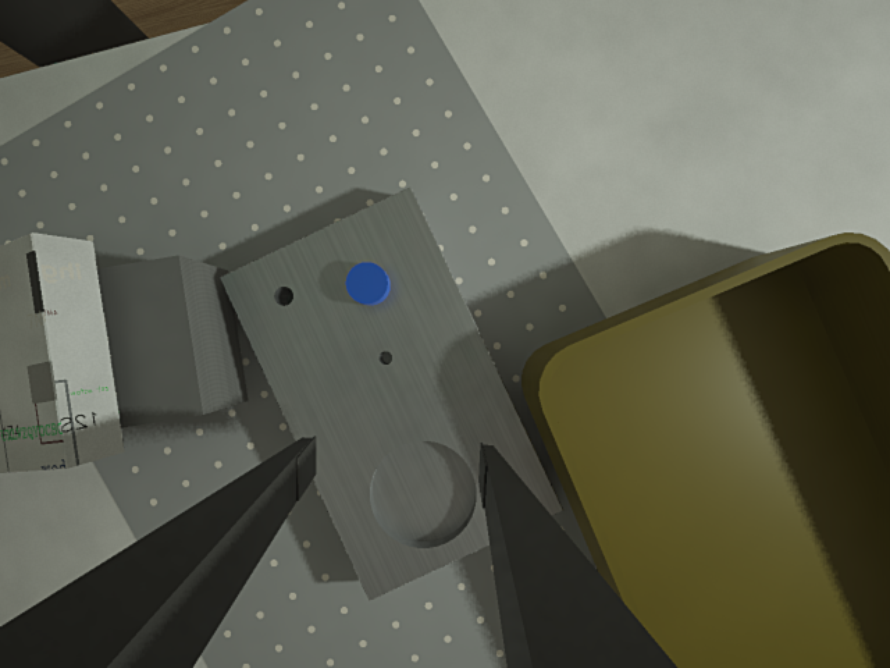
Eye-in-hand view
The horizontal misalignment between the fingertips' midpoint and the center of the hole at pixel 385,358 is 1.4 in.
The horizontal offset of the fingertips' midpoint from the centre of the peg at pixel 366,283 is 2.9 in.
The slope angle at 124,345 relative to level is 0°.
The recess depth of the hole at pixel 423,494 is 0.3 in.
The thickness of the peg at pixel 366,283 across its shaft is 0.8 in.
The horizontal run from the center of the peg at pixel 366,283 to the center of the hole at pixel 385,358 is 1.4 in.
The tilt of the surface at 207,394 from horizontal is 89°.
